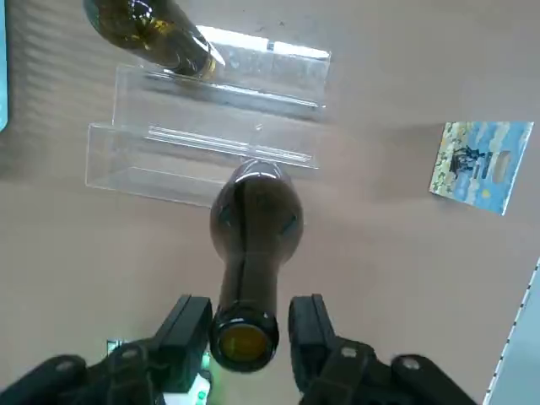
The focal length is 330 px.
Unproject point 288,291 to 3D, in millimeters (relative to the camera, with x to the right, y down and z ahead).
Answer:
(31, 160, 611)

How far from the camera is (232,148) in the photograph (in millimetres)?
548

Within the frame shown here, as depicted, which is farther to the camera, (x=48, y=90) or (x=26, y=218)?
(x=26, y=218)

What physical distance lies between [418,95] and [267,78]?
0.250m

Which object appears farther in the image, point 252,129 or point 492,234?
point 492,234

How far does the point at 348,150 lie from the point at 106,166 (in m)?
0.411

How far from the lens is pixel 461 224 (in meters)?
0.586

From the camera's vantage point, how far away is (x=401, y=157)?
55.6cm

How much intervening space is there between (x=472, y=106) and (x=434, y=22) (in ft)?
0.490

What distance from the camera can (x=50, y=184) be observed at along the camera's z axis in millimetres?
556

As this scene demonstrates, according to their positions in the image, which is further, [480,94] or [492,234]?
[492,234]

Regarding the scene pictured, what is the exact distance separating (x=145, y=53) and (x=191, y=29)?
0.097 m

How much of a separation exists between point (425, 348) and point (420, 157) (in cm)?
38.3

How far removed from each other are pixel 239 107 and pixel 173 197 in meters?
0.189

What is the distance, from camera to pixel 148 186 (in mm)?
560

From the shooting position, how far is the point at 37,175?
0.552 m

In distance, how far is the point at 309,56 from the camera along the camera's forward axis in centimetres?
51.7

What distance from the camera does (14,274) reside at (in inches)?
23.35

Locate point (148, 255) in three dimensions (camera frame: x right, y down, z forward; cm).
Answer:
(-22.5, 8.9, 58.9)

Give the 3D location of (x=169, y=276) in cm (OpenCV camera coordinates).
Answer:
(-19.0, 12.9, 59.9)

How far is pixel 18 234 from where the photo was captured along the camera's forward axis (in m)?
0.576
